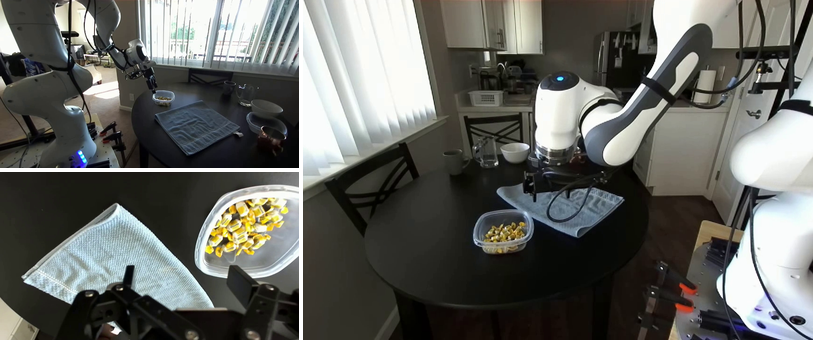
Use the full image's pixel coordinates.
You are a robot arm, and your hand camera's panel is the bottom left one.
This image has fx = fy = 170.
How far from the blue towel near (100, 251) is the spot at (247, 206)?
roughly 276 millimeters
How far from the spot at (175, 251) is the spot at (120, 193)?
roughly 160 millimeters
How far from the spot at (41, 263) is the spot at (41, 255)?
roughly 25 millimeters
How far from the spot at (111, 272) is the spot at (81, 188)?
roughly 189 millimeters
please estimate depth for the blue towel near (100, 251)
Approximately 345 millimeters.
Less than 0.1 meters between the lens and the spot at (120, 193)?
Nope
